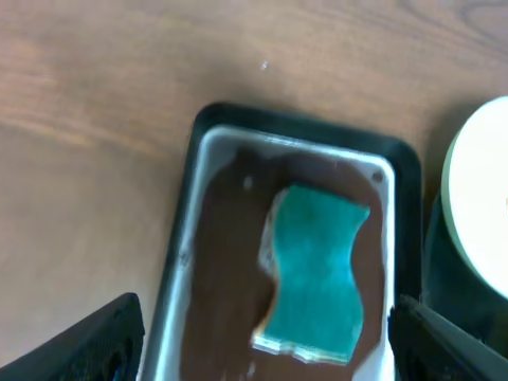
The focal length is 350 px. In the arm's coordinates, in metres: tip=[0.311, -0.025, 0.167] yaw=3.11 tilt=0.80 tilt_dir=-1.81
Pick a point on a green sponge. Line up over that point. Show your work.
Green sponge: pixel (310, 328)
Where the gripper would land: (217, 307)
Gap right in the picture ≈ 0.064 m
Gap up in the picture ≈ -0.014 m
Picture right, in the arm's axes = (cos(yaw), sin(yaw)) = (cos(3.11), sin(3.11)) = (-1.000, 0.032)
Picture up, in the arm's axes = (-sin(yaw), cos(yaw)) = (-0.032, -1.000)
Move = gap right × picture right + gap up × picture up = 0.064 × (-1.000, 0.032) + (-0.014) × (-0.032, -1.000) = (-0.064, 0.016) m
Target = tip + move = (0.311, -0.025) + (-0.064, 0.016) = (0.247, -0.009) m
Length of the move = √((-0.064)² + 0.016²) = 0.066 m
Lined up before the move (within 0.02 m)? 0.066 ≥ 0.02, so no
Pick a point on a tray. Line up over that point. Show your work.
Tray: pixel (233, 126)
Where the gripper would land: (217, 307)
Gap right in the picture ≈ 0.005 m
Gap up in the picture ≈ 0.143 m
Picture right, in the arm's axes = (cos(yaw), sin(yaw)) = (cos(3.11), sin(3.11)) = (-1.000, 0.032)
Picture up, in the arm's axes = (-sin(yaw), cos(yaw)) = (-0.032, -1.000)
Move = gap right × picture right + gap up × picture up = 0.005 × (-1.000, 0.032) + 0.143 × (-0.032, -1.000) = (-0.010, -0.143) m
Target = tip + move = (0.311, -0.025) + (-0.010, -0.143) = (0.301, -0.168) m
Length of the move = √((-0.010)² + (-0.143)²) = 0.143 m
Lined up before the move (within 0.02 m)? 0.143 ≥ 0.02, so no
